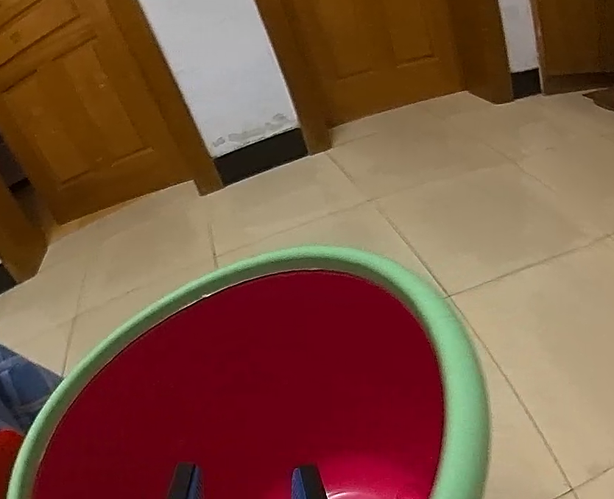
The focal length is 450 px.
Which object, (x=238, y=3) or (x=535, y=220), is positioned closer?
(x=535, y=220)

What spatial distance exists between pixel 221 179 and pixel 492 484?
142.6 centimetres

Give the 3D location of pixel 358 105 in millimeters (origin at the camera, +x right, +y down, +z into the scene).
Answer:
(235, -641, 1938)

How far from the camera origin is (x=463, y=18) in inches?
69.50

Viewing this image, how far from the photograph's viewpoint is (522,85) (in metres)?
1.82

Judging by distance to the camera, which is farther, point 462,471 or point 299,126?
point 299,126

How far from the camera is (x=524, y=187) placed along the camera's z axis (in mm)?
1257

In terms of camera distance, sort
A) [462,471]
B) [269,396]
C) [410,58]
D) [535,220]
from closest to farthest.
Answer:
[462,471]
[269,396]
[535,220]
[410,58]

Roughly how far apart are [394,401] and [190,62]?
1483mm

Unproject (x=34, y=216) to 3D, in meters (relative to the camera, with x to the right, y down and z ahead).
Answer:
(-1.350, -0.232, 2.021)

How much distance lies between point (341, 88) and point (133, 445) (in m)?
1.83

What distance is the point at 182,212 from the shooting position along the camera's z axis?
1671mm

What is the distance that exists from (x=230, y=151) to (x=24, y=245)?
966 millimetres

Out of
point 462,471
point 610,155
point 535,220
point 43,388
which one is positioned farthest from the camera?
point 610,155

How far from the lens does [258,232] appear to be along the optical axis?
139.1 centimetres

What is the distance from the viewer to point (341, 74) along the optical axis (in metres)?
1.85

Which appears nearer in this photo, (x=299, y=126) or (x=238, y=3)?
(x=238, y=3)

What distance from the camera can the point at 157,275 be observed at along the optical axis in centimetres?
135.5

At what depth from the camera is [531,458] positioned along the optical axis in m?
0.62

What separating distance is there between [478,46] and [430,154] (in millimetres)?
705

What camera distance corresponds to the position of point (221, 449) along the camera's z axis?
322mm

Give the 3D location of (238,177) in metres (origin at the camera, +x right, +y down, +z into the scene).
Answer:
(-0.257, -0.281, 1.734)

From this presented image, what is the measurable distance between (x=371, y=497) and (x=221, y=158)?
1496mm
